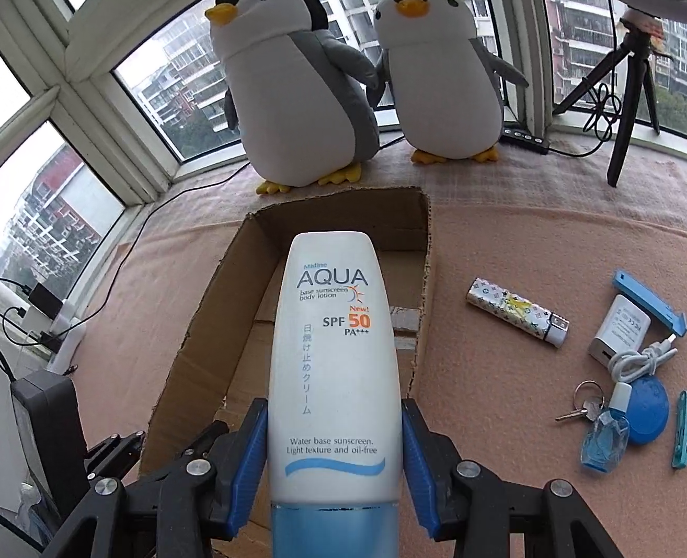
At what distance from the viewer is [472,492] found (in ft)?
0.199

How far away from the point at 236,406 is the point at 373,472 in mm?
190

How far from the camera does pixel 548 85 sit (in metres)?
0.293

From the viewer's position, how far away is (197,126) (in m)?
0.546

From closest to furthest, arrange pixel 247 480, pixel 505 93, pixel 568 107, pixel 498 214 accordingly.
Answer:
pixel 247 480 → pixel 498 214 → pixel 568 107 → pixel 505 93

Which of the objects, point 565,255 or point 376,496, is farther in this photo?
point 565,255

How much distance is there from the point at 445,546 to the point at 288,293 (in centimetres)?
17.4

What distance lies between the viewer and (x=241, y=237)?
0.279m

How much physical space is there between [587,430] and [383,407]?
16.4cm

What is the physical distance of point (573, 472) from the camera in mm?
135

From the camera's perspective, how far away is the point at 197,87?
46.9 centimetres

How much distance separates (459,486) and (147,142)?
731mm

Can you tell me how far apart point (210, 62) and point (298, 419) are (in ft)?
1.866

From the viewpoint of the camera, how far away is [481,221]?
280 millimetres

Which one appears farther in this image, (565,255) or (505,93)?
(505,93)

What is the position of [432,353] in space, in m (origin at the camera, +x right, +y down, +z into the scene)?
(0.064, 0.052, 0.220)

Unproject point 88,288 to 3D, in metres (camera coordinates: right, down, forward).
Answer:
(-0.499, 0.000, 0.489)

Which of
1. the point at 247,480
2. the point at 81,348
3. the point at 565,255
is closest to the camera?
the point at 247,480

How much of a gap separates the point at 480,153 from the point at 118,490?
40.7cm

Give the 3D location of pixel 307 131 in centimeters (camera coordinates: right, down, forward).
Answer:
(-4.0, -17.2, 34.6)

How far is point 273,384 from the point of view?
0.347ft

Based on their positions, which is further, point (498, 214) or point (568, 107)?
point (568, 107)

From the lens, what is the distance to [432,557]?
13.4 cm
